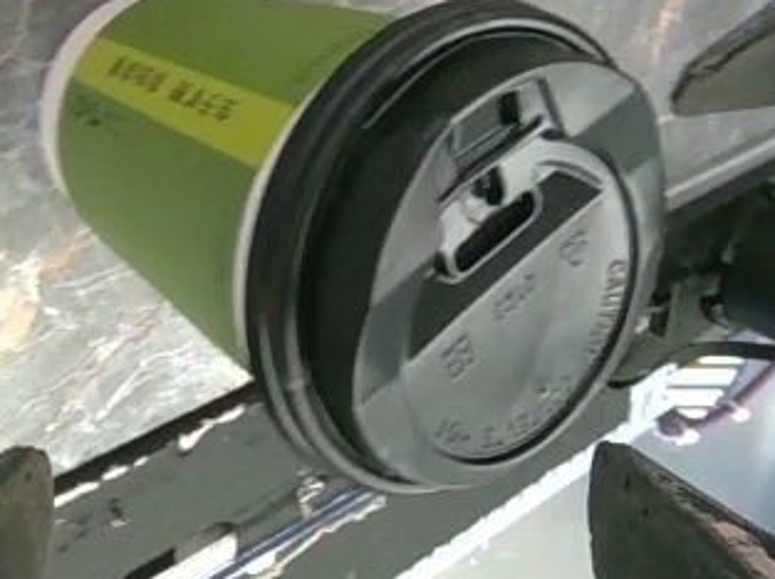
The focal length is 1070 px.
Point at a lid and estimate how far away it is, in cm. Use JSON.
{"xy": [446, 327], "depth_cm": 18.1}
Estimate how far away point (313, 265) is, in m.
0.171
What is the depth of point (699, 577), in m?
0.103
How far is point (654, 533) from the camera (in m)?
0.117
